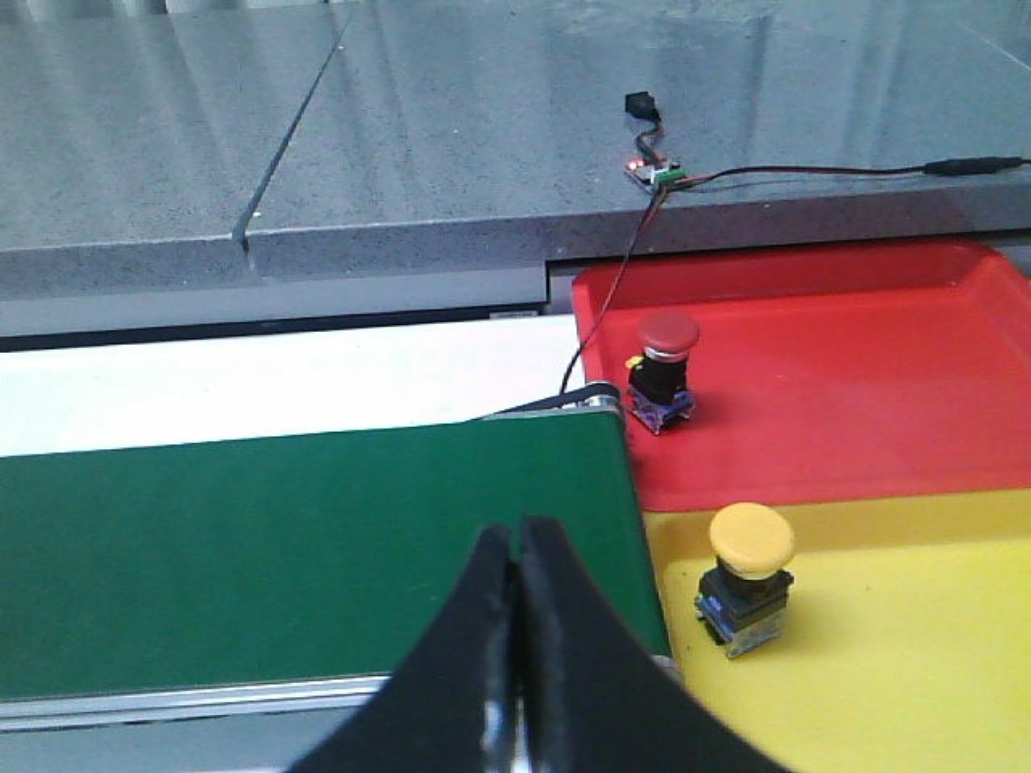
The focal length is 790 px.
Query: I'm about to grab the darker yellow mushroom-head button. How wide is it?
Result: 3.6 centimeters
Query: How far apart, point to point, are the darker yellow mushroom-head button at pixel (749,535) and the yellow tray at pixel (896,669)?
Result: 10.6 centimeters
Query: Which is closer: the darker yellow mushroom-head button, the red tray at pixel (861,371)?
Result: the darker yellow mushroom-head button
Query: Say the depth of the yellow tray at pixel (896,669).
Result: 38.4 centimeters
